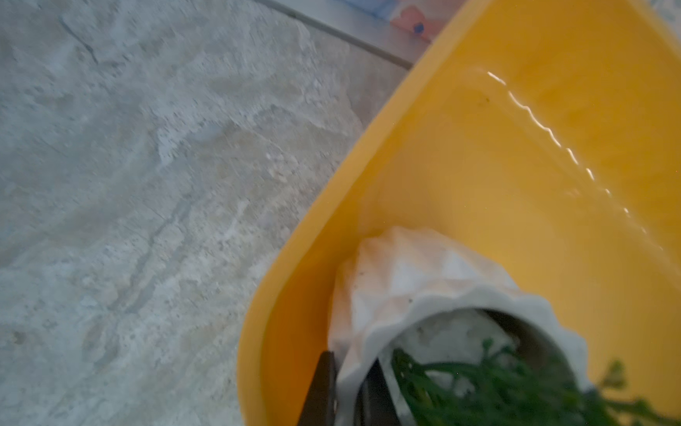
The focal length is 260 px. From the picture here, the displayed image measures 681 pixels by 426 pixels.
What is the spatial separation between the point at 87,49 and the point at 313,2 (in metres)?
0.14

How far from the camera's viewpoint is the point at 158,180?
15.3cm

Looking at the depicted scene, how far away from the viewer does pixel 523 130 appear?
175 mm

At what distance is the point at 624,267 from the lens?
18.3 cm

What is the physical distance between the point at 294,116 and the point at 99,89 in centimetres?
10.8

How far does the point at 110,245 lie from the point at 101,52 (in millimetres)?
103

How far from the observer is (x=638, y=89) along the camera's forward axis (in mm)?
136

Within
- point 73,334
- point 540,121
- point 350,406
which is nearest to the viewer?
point 350,406

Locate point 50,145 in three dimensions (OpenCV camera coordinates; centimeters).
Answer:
(-15.7, -3.4, 14.5)

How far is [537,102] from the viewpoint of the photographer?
0.17m

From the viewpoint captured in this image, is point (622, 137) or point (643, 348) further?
point (643, 348)

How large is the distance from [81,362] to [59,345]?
0.044 ft

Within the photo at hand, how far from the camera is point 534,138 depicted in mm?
175

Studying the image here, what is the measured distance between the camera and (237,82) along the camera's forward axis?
163 mm

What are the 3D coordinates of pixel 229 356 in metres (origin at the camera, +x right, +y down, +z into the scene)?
(-0.064, 0.078, 0.153)

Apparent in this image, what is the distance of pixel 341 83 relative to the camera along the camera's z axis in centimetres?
17.4

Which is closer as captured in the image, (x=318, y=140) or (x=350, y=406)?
(x=350, y=406)

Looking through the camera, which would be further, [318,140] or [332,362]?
[318,140]

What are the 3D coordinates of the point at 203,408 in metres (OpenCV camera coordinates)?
(-0.077, 0.103, 0.149)

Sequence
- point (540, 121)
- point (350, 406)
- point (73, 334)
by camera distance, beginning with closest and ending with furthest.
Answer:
point (350, 406) → point (73, 334) → point (540, 121)

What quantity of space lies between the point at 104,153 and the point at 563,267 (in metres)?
0.29

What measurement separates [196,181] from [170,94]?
50 mm

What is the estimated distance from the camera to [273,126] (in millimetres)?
165
